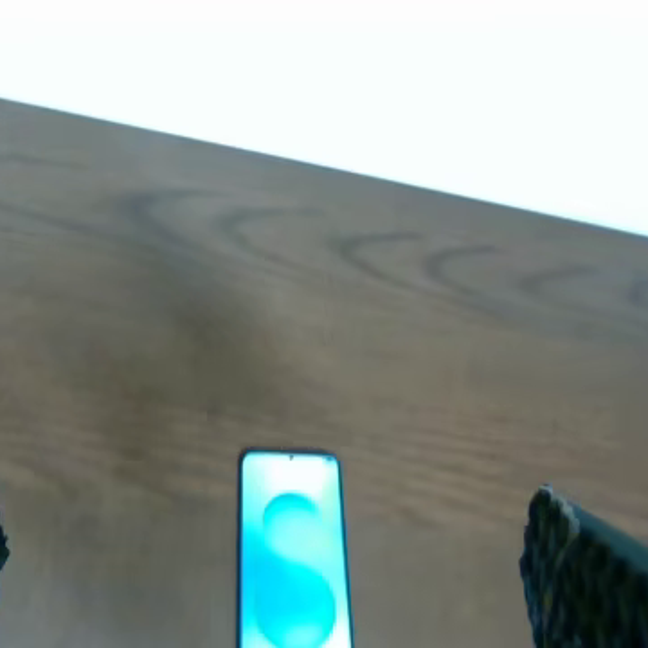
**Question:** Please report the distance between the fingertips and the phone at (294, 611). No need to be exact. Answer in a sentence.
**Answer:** The separation between the fingertips and the phone measures 32 centimeters.

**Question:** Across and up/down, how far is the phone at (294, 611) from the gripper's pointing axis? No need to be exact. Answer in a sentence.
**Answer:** Move the gripper 2 centimeters to the right and 26 centimeters down.

